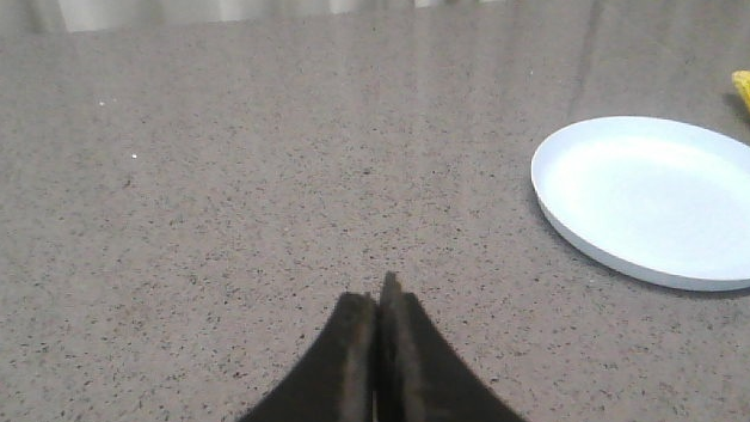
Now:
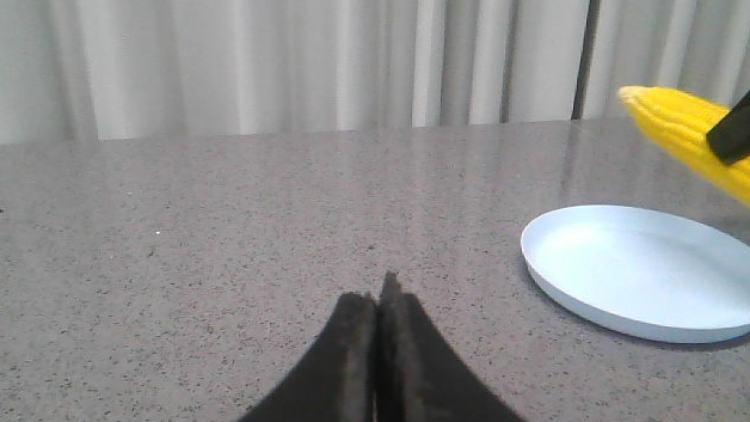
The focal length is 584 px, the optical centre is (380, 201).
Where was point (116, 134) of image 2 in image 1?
[84, 24]
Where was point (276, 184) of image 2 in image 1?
[263, 89]
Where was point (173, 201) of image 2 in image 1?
[150, 113]
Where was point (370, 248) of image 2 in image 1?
[366, 172]
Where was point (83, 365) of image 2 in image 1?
[59, 325]
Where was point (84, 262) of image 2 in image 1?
[55, 195]
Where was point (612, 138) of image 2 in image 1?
[638, 18]
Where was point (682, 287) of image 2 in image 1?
[706, 218]
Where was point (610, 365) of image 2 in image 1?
[622, 317]
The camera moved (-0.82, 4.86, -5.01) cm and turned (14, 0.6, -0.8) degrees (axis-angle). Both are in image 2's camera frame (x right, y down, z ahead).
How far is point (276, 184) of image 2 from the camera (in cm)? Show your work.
In image 1: (263, 89)
Lens distortion: small
With the camera's turn undone = (263, 89) rotated by (-14, -0.6, 0.8) degrees = (259, 231)
Parallax in y = 231 - 184 = 47 px
Pixels from centre = 231 - 201 = 30 px
Depth = (focal length · move down - pixels from centre · move ahead) / parallax = (584 · 4.86 - 30 · (-5.01)) / 47 = (2838.24 - (-150.3)) / 47 = 2988.54 / 47 = 63.6 cm
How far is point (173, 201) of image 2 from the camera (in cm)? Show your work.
In image 1: (150, 113)
Lens distortion: small
With the camera's turn undone = (150, 113) rotated by (-14, -0.6, 0.8) degrees = (145, 253)
Parallax in y = 253 - 201 = 52 px
Pixels from centre = 253 - 201 = 52 px
Depth = (focal length · move down - pixels from centre · move ahead) / parallax = (584 · 4.86 - 52 · (-5.01)) / 52 = (2838.24 - (-260.52)) / 52 = 3098.76 / 52 = 59.6 cm
